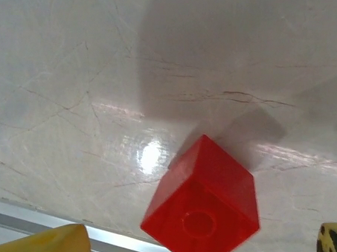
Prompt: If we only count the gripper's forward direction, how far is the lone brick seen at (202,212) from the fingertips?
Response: 1.1 cm

